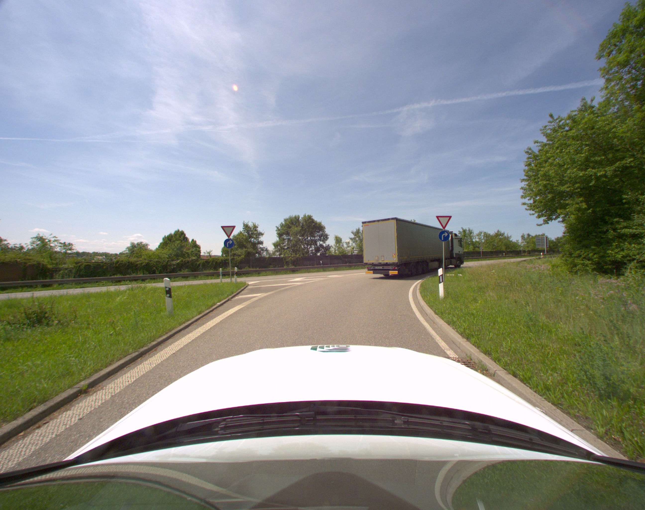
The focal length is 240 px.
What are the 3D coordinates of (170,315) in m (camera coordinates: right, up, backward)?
(-3.83, -1.49, -5.90)

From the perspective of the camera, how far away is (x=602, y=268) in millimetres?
11927

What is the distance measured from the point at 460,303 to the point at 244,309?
600 cm

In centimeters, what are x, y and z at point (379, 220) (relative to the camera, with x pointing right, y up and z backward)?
(346, 213, -1583)

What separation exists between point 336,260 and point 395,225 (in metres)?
17.9

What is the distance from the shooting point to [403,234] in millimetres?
16093

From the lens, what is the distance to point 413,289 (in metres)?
10.8

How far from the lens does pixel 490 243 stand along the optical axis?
63.3 meters

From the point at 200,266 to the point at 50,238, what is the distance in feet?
55.8

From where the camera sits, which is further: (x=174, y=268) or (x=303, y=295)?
(x=174, y=268)

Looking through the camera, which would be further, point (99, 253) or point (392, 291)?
point (99, 253)

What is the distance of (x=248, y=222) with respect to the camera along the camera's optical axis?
38620mm

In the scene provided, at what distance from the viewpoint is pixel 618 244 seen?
424 inches

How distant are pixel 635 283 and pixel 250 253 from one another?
1507 inches

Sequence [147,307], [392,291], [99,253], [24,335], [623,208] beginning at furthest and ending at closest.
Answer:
[99,253], [623,208], [392,291], [147,307], [24,335]

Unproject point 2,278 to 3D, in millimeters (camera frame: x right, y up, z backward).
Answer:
(-23997, -1795, -17824)

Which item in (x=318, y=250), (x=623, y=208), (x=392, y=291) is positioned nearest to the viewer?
(x=392, y=291)

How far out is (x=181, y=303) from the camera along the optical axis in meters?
7.00

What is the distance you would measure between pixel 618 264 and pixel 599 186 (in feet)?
12.9

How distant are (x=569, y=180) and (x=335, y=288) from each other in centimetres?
1290

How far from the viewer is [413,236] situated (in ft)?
57.5

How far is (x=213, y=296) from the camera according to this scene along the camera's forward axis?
8473mm

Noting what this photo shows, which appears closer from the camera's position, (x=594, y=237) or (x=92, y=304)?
(x=92, y=304)
